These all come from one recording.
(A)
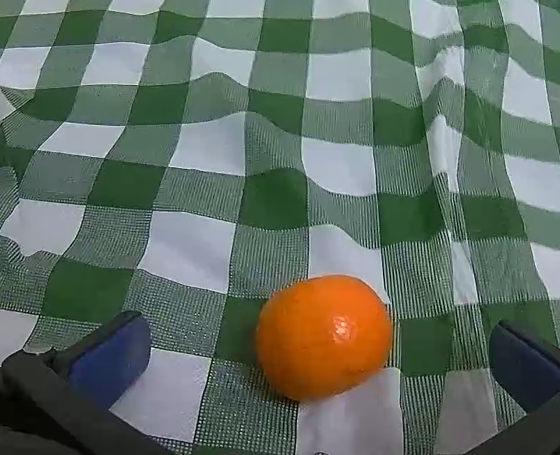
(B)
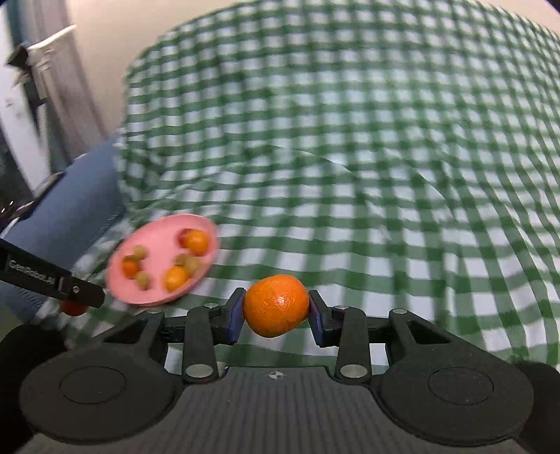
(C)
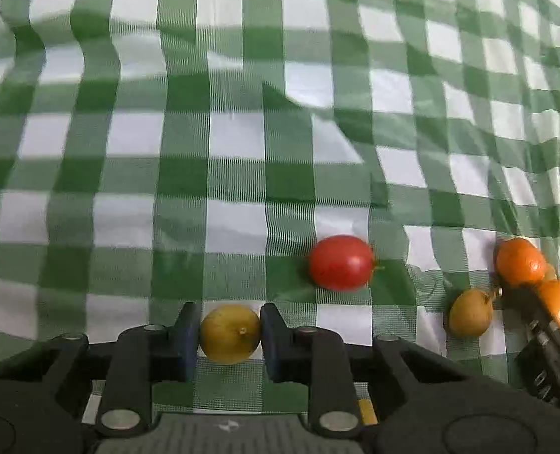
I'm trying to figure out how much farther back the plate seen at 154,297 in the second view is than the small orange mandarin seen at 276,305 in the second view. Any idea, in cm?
My estimate is 22.0 cm.
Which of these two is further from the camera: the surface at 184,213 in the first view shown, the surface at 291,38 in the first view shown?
The surface at 291,38 in the first view shown sits farther back.
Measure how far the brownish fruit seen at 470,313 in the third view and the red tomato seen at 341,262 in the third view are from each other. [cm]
Straight line: 9.0 cm.
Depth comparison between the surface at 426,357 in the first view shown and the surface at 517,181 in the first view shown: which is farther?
The surface at 517,181 in the first view shown, I'd say.
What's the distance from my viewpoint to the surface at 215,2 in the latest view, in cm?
The camera is 22.3 cm from the surface at 215,2 in the latest view.
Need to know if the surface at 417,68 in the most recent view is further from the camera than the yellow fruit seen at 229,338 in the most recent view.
Yes.
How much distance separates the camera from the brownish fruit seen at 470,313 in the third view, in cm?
19.6 cm, roughly.
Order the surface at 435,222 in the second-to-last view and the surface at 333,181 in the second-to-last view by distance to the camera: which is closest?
The surface at 435,222 in the second-to-last view, by the look of it.
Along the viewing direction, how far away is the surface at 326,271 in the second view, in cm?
Depth: 32.5 cm.
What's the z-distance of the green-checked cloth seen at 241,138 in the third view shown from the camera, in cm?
The depth is 21.1 cm.
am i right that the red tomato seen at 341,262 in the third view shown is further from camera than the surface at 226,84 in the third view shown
No.
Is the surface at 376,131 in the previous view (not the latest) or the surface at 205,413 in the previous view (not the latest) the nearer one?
The surface at 205,413 in the previous view (not the latest) is closest.
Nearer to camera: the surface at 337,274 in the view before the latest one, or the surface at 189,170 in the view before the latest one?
The surface at 337,274 in the view before the latest one is closer.
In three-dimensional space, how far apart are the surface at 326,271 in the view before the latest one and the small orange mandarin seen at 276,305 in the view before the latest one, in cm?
They're about 21.7 cm apart.
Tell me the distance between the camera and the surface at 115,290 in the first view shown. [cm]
Around 16.7 cm.
